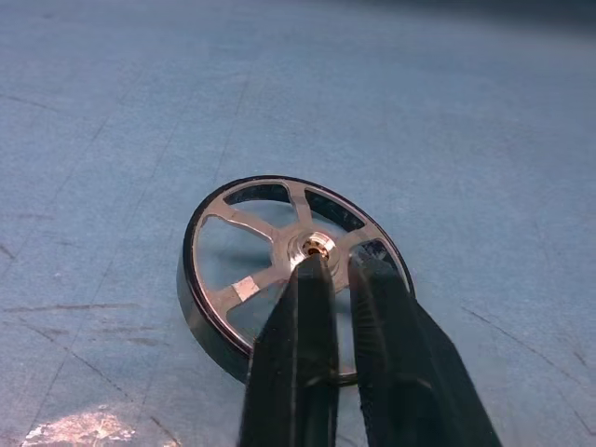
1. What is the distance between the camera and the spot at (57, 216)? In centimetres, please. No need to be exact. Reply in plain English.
The spot at (57, 216) lies at roughly 16cm from the camera.
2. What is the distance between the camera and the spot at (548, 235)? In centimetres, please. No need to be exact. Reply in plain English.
The spot at (548, 235) lies at roughly 19cm from the camera.
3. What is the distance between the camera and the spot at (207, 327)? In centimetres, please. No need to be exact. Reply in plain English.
The spot at (207, 327) lies at roughly 11cm from the camera.
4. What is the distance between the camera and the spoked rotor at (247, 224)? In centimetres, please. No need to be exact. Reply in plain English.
The spoked rotor at (247, 224) lies at roughly 13cm from the camera.
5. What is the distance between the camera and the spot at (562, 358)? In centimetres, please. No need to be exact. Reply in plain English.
The spot at (562, 358) lies at roughly 15cm from the camera.
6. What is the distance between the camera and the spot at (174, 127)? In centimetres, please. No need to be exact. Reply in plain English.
The spot at (174, 127) lies at roughly 21cm from the camera.
